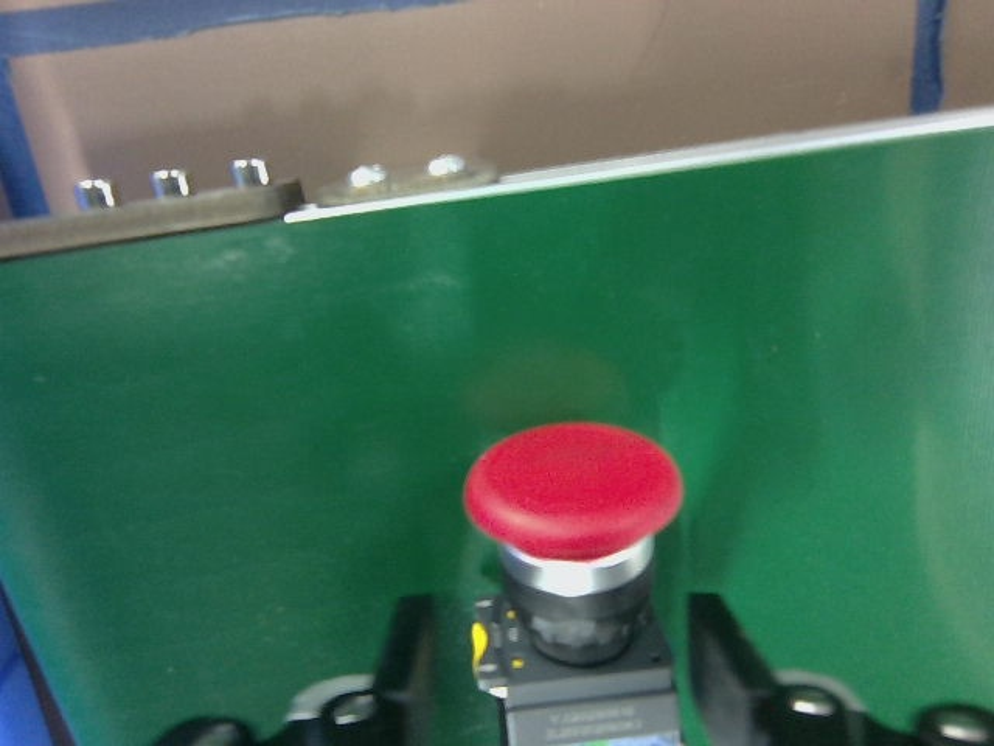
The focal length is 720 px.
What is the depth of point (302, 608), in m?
0.15
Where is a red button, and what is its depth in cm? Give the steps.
Pixel: (575, 490)
Opposite edges: (465, 491), (681, 491)
Size in pixels = 681 - 465 = 216 px
Physical size: about 3.9 cm
Distance from the camera = focal length * physical size / size in pixels = 720 * 3.9 / 216 = 13.0 cm
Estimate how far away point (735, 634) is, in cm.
13.2
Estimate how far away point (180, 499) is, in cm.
14.5
